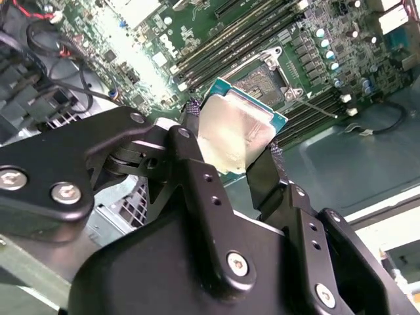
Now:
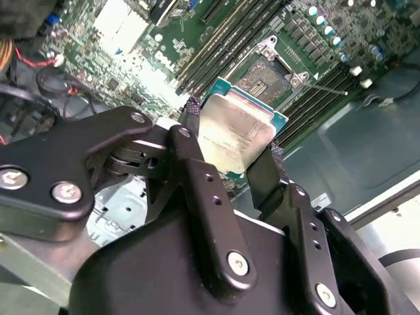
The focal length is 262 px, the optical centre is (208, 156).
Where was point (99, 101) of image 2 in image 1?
[91, 70]
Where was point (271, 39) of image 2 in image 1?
[276, 49]
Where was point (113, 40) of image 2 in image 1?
[121, 11]
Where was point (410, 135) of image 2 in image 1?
[383, 166]
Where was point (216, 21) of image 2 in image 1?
[228, 19]
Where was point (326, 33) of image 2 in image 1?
[327, 56]
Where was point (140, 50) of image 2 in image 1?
[146, 28]
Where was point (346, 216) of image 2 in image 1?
hidden
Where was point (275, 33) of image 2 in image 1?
[281, 45]
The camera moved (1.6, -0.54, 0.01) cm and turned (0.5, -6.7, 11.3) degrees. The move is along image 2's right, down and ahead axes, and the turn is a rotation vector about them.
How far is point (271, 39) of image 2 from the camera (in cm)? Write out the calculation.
In image 1: (276, 49)
Lens distortion: small
With the camera's turn undone = (276, 49) rotated by (-0.5, 6.7, -11.3) degrees = (286, 34)
Shift in x = 286 - 271 = 15 px
Pixels from centre = 286 - 208 = 78 px
Depth = (focal length * move right - pixels from centre * move ahead) / shift = (262 * 1.6 - 78 * 0.01) / 15 = (419.2 - 0.78) / 15 = 418.42 / 15 = 27.9 cm
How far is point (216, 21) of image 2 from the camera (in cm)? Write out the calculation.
In image 1: (228, 19)
Lens distortion: small
With the camera's turn undone = (228, 19) rotated by (-0.5, 6.7, -11.3) degrees = (231, 16)
Shift in x = 231 - 216 = 15 px
Pixels from centre = 231 - 208 = 23 px
Depth = (focal length * move right - pixels from centre * move ahead) / shift = (262 * 1.6 - 23 * 0.01) / 15 = (419.2 - 0.23) / 15 = 418.97 / 15 = 27.9 cm
